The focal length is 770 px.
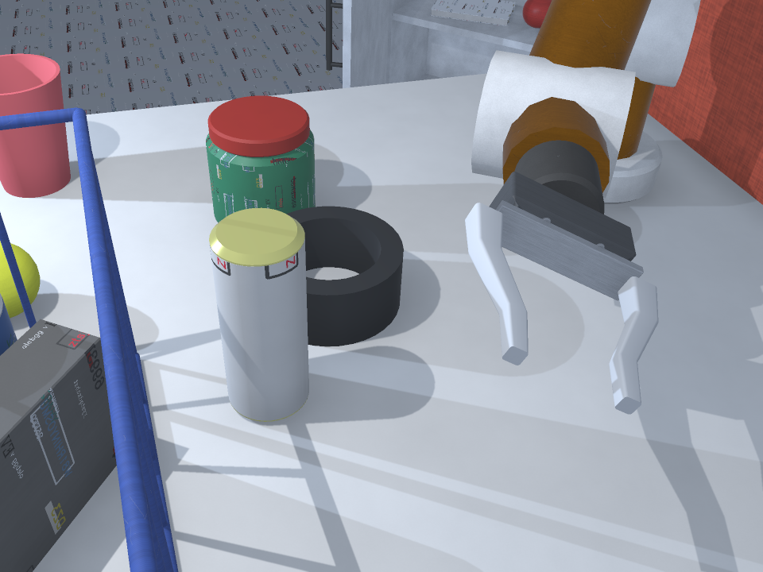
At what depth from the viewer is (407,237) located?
65.8 cm

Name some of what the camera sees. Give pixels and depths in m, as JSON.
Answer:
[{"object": "jar", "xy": [261, 156], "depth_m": 0.594}]

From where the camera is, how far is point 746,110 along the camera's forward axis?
2.366ft

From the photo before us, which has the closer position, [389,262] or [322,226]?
[389,262]

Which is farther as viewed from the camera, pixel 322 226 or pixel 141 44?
pixel 141 44

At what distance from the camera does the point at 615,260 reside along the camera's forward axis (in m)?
0.418

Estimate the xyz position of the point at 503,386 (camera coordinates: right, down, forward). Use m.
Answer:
(0.084, 0.069, 0.527)

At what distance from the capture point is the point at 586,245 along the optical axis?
0.416 meters

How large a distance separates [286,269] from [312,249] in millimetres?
188

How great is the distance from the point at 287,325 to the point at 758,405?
326mm

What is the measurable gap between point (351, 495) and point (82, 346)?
6.86 inches

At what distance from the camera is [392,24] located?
5.642 ft

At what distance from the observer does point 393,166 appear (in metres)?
0.749

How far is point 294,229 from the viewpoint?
43.0cm

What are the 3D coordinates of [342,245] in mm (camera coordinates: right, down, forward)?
(-30, -32, 607)

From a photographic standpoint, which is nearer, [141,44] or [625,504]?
[625,504]

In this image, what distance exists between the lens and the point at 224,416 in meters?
0.497

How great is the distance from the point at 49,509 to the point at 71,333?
0.094 metres
